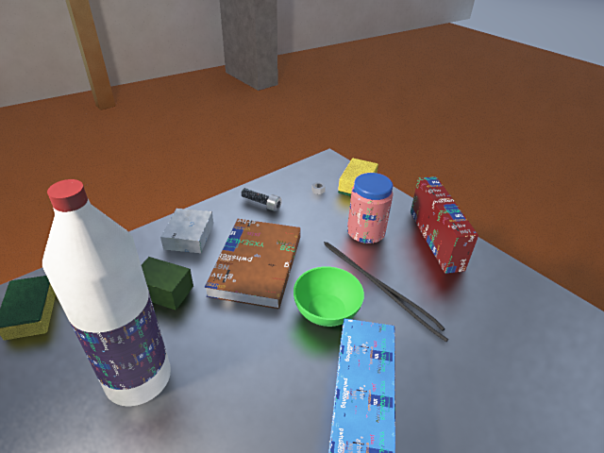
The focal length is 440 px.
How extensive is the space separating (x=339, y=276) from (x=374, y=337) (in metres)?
0.158

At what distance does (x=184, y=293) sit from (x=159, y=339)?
15.7 cm

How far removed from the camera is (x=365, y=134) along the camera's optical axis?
290.1 cm

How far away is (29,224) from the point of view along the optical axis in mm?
2118

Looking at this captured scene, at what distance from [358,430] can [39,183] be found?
8.042 feet

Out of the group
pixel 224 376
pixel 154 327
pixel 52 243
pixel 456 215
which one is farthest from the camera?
pixel 456 215

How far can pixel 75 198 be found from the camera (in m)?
0.399

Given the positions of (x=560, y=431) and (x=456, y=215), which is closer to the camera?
(x=560, y=431)

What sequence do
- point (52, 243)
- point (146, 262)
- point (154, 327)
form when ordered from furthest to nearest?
point (146, 262) > point (154, 327) > point (52, 243)

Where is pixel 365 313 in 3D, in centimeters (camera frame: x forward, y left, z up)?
(69.5, -10.1, -13.8)

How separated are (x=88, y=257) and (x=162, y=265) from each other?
0.289m

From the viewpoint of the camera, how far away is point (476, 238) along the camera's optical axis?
72.2 centimetres

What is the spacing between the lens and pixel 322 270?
71.2 centimetres

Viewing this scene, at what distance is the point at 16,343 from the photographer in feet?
2.091

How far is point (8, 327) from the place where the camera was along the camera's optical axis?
2.053 ft

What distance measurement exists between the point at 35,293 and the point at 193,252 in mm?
249

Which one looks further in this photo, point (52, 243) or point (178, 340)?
point (178, 340)

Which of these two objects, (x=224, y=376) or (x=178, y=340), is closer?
(x=224, y=376)

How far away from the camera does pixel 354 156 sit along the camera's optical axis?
8.805 ft

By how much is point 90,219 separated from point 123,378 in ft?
0.723

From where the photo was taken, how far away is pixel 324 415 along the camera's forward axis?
22.27 inches

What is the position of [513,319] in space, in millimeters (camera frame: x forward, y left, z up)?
(694, -334, -146)

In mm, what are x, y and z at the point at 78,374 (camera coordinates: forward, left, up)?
(602, 305, -202)
